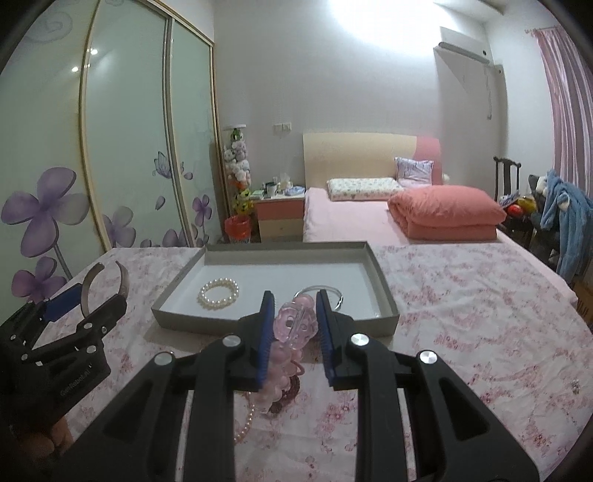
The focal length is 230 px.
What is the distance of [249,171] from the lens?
84.71 inches

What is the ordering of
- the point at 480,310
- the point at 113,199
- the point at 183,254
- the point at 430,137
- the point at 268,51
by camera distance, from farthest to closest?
the point at 430,137, the point at 268,51, the point at 113,199, the point at 183,254, the point at 480,310

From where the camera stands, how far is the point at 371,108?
6.283ft

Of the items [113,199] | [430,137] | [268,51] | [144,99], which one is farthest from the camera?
[430,137]

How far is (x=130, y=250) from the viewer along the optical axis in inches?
20.85

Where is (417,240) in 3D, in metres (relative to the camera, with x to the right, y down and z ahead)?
(0.670, -0.007, 1.131)

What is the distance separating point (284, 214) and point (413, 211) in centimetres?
123.2

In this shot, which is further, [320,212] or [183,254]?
[320,212]

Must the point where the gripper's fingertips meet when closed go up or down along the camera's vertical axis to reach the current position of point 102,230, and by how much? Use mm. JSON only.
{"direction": "up", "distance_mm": 90}

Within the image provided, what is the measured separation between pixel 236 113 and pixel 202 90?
456 millimetres

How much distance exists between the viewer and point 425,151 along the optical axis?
6.389 ft

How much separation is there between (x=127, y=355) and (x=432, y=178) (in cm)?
258.1

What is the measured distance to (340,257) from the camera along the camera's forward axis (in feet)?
1.365

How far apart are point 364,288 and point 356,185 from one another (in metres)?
1.726

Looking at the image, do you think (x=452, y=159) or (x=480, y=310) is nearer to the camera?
(x=480, y=310)

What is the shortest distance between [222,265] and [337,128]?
206.1cm

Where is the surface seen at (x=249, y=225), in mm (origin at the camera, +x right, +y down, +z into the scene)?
(-434, -155, 2106)

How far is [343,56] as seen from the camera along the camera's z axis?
5.585ft

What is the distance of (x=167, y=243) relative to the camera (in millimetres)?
1397

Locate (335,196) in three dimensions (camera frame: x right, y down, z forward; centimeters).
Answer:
(32.4, -36.8, 182.0)

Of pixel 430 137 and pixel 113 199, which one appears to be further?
pixel 430 137

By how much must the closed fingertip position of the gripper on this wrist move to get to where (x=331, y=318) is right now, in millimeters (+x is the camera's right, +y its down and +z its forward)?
(14, -4, -38)

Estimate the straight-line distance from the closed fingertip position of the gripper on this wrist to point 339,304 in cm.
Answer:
18.9

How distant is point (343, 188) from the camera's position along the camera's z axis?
6.041 ft

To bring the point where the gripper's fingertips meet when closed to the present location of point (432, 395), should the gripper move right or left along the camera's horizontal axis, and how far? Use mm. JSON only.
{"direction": "right", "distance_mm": 38}

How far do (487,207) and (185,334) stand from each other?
1482mm

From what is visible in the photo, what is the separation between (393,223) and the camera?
4.493 ft
